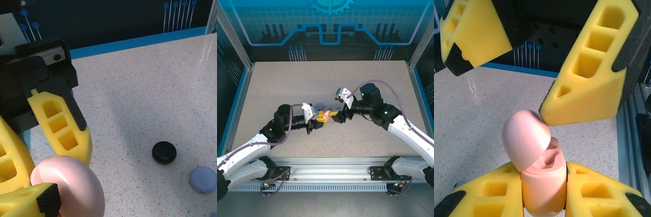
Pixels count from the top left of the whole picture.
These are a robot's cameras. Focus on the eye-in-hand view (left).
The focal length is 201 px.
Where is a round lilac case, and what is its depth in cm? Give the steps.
Pixel: (203, 179)
Endpoints: (200, 191), (208, 167)
Size in pixels = √((208 - 200)² + (191 - 167)²) = 25 px
Actual size ≈ 4.8 cm
Distance = focal length · actual size / size in pixels = 201 · 4.8 / 25 = 38.6 cm
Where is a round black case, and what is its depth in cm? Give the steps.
Pixel: (164, 152)
Endpoints: (151, 152), (176, 152)
Size in pixels = 176 - 151 = 25 px
Actual size ≈ 4.8 cm
Distance = focal length · actual size / size in pixels = 201 · 4.8 / 25 = 38.6 cm
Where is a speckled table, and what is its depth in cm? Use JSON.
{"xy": [188, 85], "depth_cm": 55.3}
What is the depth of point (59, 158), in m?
0.106
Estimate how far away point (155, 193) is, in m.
0.362
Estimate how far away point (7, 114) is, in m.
0.146
